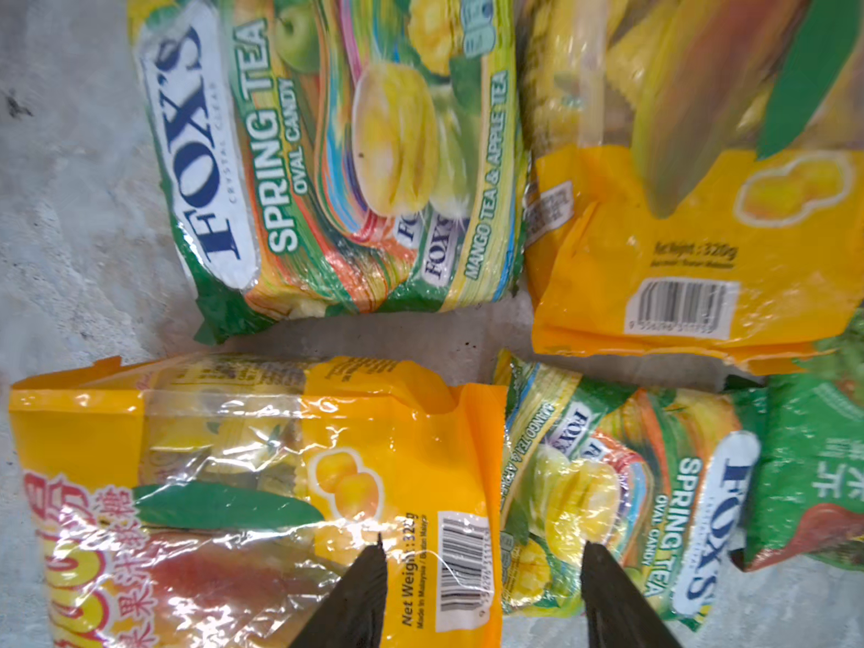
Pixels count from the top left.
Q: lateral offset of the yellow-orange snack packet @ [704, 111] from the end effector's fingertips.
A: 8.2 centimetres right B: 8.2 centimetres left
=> A: 8.2 centimetres right
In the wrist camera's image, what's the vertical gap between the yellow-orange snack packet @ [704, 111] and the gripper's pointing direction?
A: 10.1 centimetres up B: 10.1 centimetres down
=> A: 10.1 centimetres up
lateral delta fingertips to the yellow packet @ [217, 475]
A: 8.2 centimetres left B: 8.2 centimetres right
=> A: 8.2 centimetres left
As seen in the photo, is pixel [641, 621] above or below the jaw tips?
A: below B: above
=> A: below
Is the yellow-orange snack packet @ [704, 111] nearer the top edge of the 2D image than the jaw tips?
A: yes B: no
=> A: yes
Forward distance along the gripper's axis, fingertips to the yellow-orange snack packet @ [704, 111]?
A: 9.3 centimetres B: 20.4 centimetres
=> A: 9.3 centimetres
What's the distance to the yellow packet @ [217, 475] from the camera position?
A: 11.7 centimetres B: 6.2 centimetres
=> A: 11.7 centimetres
